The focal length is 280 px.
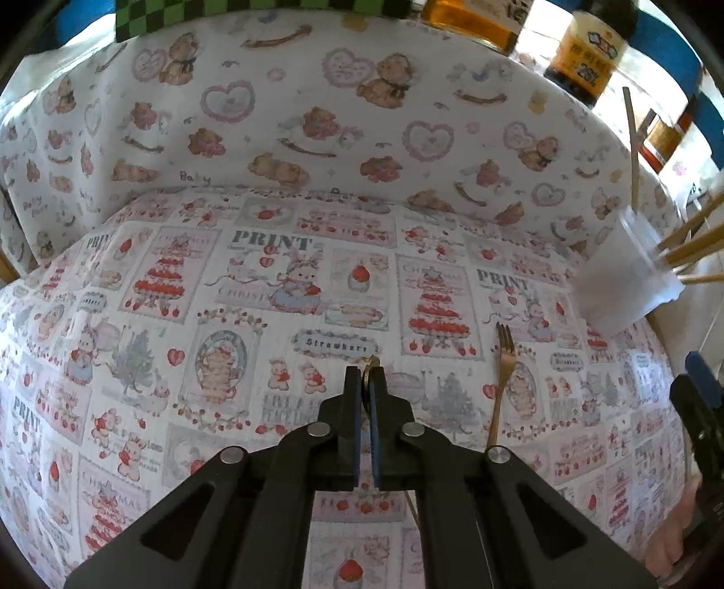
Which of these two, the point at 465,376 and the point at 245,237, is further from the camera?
the point at 245,237

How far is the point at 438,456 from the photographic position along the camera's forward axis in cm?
6.3

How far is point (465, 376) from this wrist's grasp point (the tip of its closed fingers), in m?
0.063

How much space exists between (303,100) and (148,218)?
0.478 ft

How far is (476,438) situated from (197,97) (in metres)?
0.262

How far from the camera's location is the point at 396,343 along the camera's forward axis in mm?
150

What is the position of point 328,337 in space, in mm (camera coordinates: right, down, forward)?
(-17, 18, 144)

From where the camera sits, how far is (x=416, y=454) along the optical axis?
6.8cm

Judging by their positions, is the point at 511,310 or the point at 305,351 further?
the point at 511,310

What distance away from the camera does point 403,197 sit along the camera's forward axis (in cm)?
20.9

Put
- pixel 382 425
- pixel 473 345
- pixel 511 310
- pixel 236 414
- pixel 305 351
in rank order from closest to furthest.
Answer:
1. pixel 382 425
2. pixel 236 414
3. pixel 305 351
4. pixel 473 345
5. pixel 511 310

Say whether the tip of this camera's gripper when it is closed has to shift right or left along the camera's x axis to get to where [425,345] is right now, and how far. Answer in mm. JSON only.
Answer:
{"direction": "right", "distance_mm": 37}

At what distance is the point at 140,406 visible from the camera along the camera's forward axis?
3.96 inches

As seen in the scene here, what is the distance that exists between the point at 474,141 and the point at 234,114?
16.4 cm

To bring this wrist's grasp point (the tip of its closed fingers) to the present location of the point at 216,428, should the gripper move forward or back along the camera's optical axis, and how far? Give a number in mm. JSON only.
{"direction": "back", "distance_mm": 23}

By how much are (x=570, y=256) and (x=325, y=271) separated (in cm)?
27.3

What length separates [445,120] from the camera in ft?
0.488

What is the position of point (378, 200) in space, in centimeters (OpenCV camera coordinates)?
(1.4, -8.2, 21.1)

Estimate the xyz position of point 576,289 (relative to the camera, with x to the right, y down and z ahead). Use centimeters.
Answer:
(21.2, -1.3, 21.2)

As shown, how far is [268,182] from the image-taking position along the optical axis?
192 millimetres

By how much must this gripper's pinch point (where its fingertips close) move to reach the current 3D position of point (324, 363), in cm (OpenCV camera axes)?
(-1.8, -0.5, 0.6)

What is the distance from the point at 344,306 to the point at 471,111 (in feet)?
0.504

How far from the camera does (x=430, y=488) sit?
52mm

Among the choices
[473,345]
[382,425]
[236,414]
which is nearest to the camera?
[382,425]

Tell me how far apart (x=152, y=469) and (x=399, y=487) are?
11.5 centimetres

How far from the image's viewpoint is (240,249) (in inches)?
6.45

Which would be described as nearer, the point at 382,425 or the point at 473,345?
the point at 382,425
